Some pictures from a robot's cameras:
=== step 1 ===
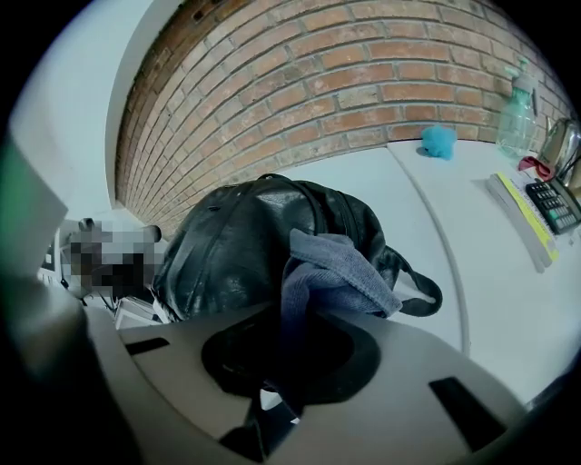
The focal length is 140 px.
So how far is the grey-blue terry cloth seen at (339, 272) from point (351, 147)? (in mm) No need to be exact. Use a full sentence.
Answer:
Taking depth into account, the grey-blue terry cloth seen at (339, 272) and point (351, 147) are 434 mm apart.
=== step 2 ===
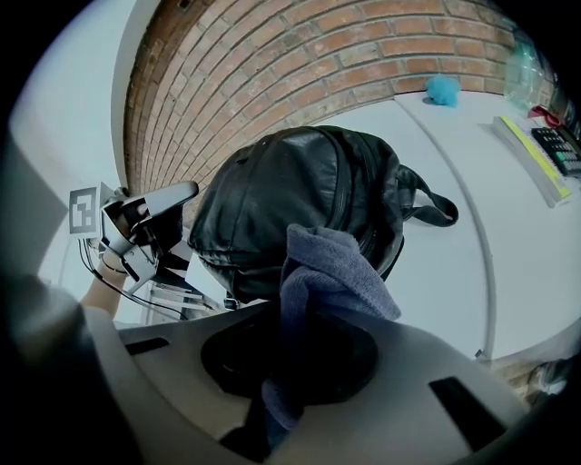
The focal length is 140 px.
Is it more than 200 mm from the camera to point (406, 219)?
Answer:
No.
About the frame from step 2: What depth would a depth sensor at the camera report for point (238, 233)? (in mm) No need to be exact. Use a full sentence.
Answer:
From where the picture was taken, point (238, 233) is about 161 mm away.
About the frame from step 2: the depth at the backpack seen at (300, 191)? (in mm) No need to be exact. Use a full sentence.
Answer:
The camera depth at the backpack seen at (300, 191) is 159 mm.
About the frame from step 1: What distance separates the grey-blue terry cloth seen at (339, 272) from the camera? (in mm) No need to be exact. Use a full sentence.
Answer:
Relative to the camera, the grey-blue terry cloth seen at (339, 272) sits at a depth of 100 mm.
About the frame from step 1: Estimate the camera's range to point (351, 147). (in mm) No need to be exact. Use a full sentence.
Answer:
The camera's distance to point (351, 147) comes out to 372 mm.
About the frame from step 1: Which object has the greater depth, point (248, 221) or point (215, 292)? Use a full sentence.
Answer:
Of the pair point (248, 221) and point (215, 292), the one farther out is point (248, 221).
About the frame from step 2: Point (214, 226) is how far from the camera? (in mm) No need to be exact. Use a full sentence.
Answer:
The range from the camera to point (214, 226) is 191 mm.
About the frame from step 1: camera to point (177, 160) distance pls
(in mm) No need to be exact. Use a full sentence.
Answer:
The depth of point (177, 160) is 519 mm.
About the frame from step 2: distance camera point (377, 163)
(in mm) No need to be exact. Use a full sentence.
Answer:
Measured from the camera, point (377, 163) is 154 mm away.
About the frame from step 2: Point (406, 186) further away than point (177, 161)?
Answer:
No.
